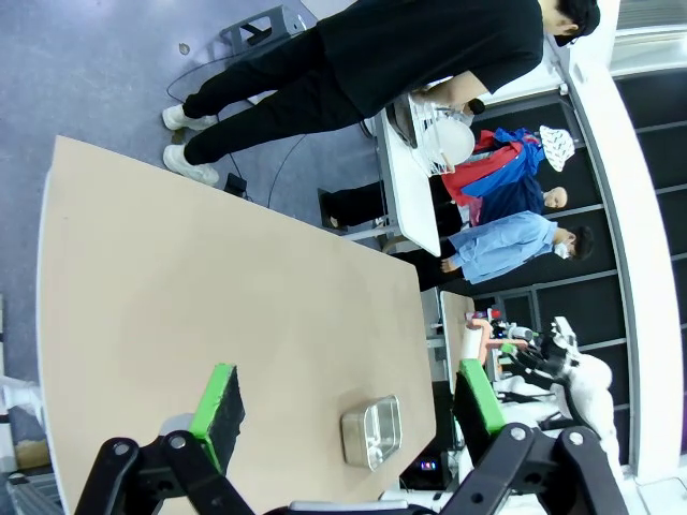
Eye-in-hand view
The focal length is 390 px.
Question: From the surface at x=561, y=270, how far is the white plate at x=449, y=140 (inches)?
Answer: 138.8 inches

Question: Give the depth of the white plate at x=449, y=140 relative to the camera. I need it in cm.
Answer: 170.3 centimeters

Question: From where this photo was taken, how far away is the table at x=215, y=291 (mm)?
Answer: 475 millimeters

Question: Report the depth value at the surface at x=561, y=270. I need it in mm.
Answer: 4342 millimeters

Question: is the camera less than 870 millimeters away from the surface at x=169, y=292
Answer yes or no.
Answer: yes

